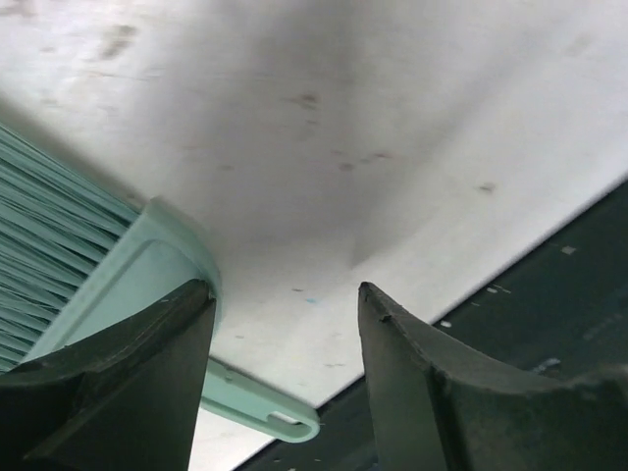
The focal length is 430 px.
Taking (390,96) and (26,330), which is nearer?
(390,96)

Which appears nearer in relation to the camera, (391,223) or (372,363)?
(372,363)

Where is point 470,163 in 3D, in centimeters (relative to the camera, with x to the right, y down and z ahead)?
(5.3, -2.4, 14.6)

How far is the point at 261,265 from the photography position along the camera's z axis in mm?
158

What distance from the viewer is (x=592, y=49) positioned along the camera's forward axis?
13.0 centimetres

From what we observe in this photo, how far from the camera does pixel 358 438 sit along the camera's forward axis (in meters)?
0.229

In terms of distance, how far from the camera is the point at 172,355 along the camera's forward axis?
10.1cm

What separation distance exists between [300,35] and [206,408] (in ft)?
0.529

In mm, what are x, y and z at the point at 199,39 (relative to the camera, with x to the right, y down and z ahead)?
(-31, -53, 113)

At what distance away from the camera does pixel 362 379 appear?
20.3 centimetres

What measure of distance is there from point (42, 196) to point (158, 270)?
0.043 metres

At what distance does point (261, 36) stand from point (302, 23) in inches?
0.46

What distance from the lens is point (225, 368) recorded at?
185mm

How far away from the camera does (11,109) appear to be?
0.116 m

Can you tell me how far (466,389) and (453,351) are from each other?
1.17 inches

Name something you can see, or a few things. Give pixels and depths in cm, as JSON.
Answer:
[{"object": "green plastic hand brush", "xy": [0, 244], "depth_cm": 13.4}]

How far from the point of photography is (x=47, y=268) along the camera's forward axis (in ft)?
0.465

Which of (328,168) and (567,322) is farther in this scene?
(567,322)
